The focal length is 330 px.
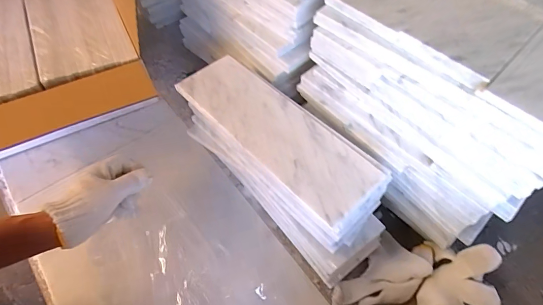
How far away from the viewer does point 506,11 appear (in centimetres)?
37.2

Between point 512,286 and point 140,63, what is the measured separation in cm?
68.5

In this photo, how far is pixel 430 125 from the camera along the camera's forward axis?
1.279 feet

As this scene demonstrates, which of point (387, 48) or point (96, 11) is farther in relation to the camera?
point (96, 11)

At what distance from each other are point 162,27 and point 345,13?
1.866 feet

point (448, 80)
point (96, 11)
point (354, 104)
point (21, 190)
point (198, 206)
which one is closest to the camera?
point (448, 80)

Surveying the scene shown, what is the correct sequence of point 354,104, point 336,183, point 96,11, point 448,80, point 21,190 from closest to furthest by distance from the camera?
point 448,80 < point 336,183 < point 354,104 < point 21,190 < point 96,11

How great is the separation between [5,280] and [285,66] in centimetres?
138.2

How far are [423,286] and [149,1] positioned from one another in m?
0.77

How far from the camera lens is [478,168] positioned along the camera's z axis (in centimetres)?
37.0

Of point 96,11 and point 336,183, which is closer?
point 336,183

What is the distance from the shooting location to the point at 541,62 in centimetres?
33.3

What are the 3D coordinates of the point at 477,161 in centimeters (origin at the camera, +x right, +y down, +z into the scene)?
(22.9, 1.0, 36.8)

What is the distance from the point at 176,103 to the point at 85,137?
6.98 inches

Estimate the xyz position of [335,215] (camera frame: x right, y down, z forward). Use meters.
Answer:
(0.073, 0.073, 0.379)

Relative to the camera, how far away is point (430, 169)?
0.42 metres

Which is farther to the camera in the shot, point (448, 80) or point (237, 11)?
point (237, 11)

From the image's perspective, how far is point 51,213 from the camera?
1.202ft

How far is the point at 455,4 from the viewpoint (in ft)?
1.23

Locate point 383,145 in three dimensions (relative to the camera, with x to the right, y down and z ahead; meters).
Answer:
(0.157, -0.009, 0.467)

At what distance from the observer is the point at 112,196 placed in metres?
0.40

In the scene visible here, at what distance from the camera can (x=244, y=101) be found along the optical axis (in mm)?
471

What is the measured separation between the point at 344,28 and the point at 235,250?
34.0cm
